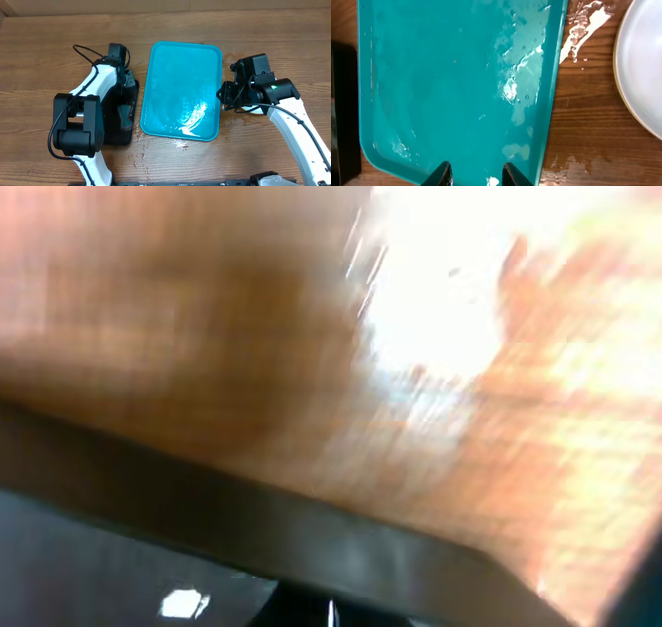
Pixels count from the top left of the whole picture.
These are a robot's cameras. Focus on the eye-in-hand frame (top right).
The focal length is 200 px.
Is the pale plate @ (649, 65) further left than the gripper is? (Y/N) N.
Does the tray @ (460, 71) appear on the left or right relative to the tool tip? Left.
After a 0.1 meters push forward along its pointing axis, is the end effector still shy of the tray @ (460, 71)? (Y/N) Y.
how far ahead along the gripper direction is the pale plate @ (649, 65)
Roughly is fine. 4 inches.
